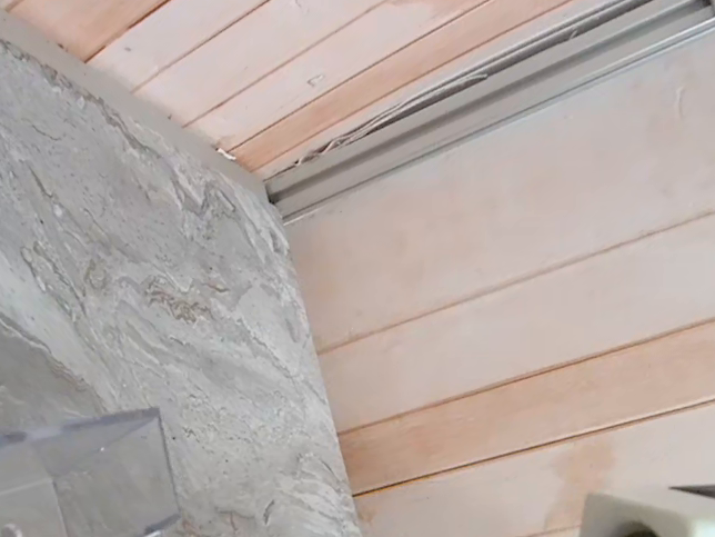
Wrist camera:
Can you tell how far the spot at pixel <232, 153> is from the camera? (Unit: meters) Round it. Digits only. 0.62
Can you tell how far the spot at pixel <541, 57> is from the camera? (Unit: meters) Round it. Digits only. 0.65
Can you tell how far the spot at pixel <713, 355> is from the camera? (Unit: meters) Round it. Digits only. 0.63
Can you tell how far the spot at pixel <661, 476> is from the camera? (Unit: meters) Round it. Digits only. 0.63
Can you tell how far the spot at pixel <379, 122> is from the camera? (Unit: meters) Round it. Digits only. 0.67
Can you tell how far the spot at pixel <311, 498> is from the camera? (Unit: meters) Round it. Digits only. 0.50
